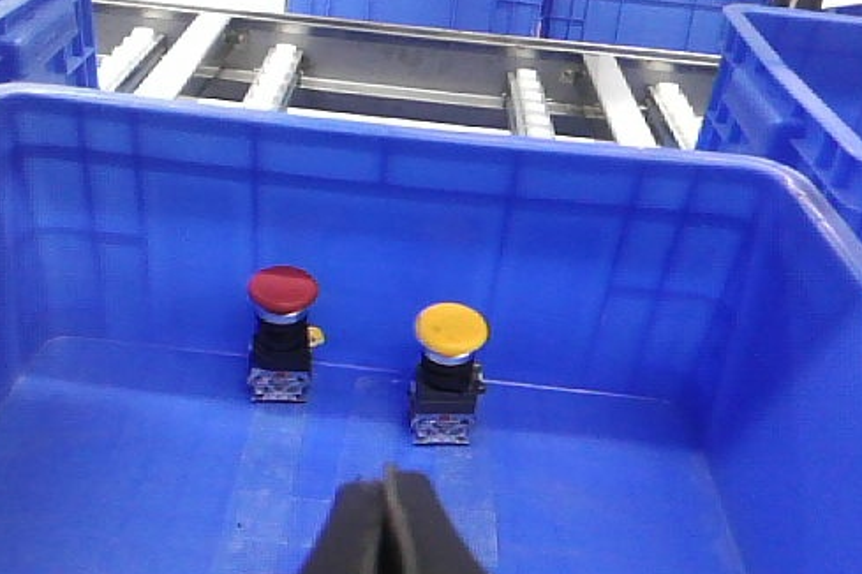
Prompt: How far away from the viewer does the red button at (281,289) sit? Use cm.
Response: about 45.8 cm

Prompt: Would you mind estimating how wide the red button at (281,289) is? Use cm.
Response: about 3.6 cm

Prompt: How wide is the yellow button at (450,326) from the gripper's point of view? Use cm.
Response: about 3.7 cm

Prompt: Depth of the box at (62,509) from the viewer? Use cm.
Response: about 42.4 cm

